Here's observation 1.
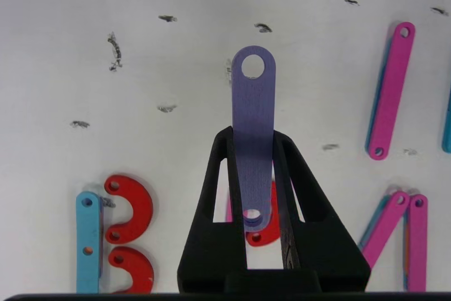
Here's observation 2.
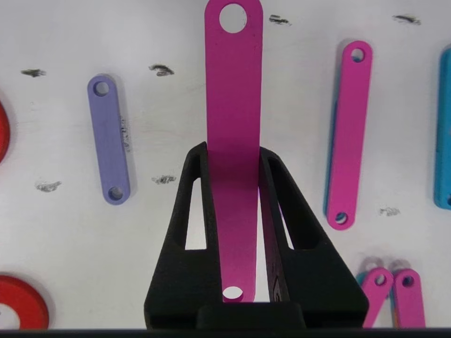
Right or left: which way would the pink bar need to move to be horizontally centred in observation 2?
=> Left.
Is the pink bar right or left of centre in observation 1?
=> Right.
